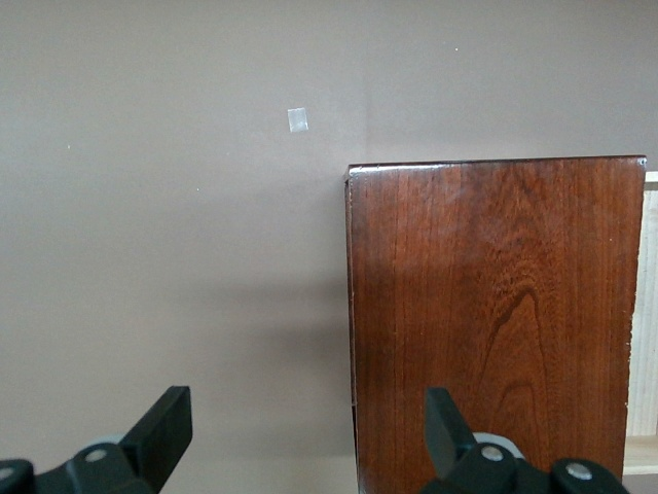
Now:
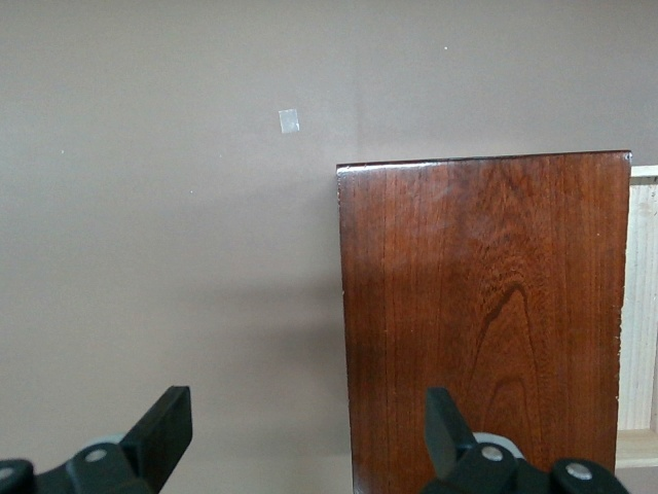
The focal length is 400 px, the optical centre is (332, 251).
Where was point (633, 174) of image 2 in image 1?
[647, 179]
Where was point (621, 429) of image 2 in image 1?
[629, 435]
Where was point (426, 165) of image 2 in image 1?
[439, 166]
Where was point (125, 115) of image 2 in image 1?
[133, 111]
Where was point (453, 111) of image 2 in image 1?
[463, 113]
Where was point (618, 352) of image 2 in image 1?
[628, 358]
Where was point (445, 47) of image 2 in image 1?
[456, 49]
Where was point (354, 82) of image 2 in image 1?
[363, 82]
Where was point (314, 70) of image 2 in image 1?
[323, 69]
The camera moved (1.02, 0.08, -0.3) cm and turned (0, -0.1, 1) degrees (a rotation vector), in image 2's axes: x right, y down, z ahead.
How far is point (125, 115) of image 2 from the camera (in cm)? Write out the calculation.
Same point in image 1: (133, 111)
Lens distortion: small
Corrected for the turn = (133, 111) rotated by (0, 0.1, -1) degrees = (131, 115)
Shift in x = 131 − 125 = 6 px, too small to triangulate
Depth by eye ≈ 53.6 cm
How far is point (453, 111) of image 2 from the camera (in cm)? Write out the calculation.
Same point in image 1: (463, 113)
Lens distortion: small
Corrected for the turn = (463, 113) rotated by (0, 0.1, -1) degrees = (461, 111)
Shift in x = 461 − 453 = 8 px, too small to triangulate
Depth by eye ≈ 53.6 cm
